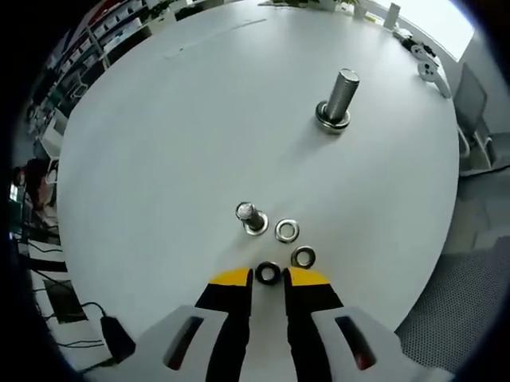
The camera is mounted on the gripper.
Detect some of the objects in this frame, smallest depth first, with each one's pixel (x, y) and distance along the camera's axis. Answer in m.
1. silver metal bolt: [255, 222]; 0.114 m
2. silver metal nut: [295, 261]; 0.121 m
3. silver metal nut: [293, 224]; 0.130 m
4. silver metal bolt: [333, 114]; 0.133 m

